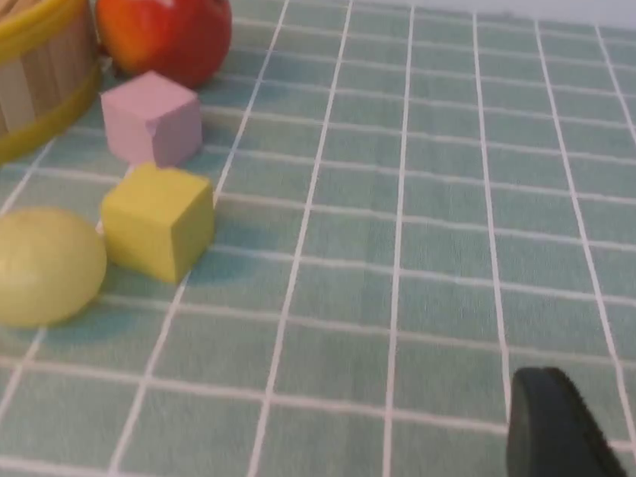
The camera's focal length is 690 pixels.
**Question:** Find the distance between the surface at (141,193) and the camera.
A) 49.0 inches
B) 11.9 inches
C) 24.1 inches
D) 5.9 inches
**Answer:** B)

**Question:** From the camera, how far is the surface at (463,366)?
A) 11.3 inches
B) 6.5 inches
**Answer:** A)

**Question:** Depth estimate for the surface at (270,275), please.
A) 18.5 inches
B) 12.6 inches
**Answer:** B)

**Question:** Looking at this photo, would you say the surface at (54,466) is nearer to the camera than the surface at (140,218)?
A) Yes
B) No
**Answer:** A)

